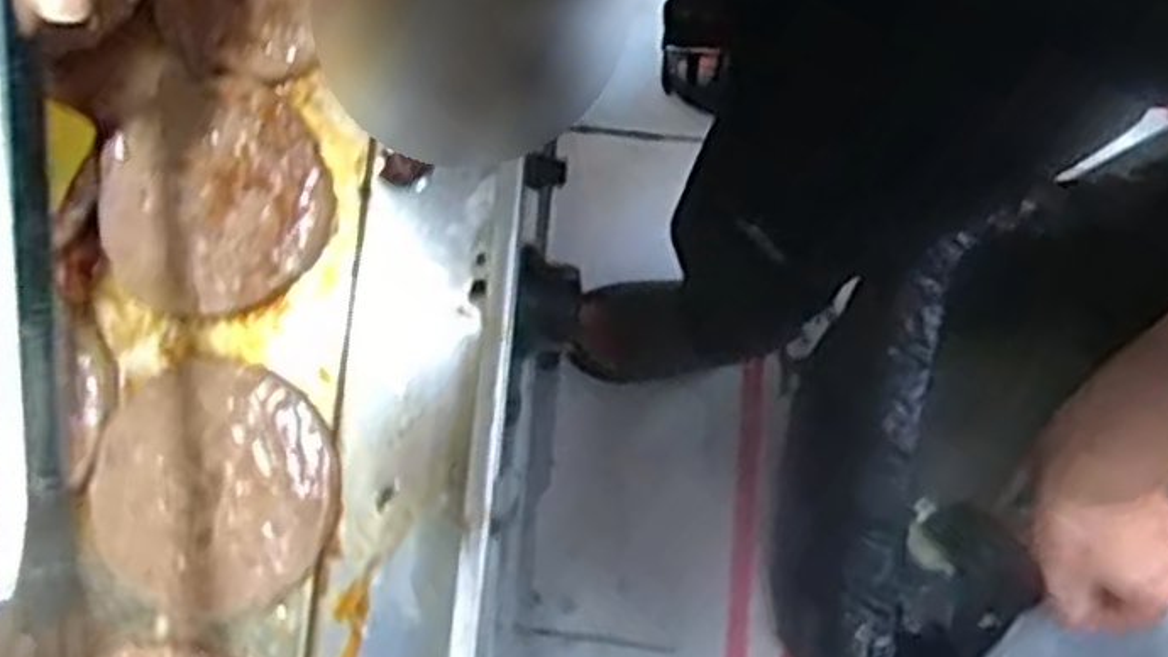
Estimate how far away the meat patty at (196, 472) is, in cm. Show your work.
Edge pixels: (217, 357), (217, 623)
Actual size ≈ 10.9 cm
Size in pixels = 623 - 357 = 266 px
Focal length ≈ 1120 px
Distance = focal length * actual size / size in pixels = 1120 * 10.9 / 266 = 45.9 cm
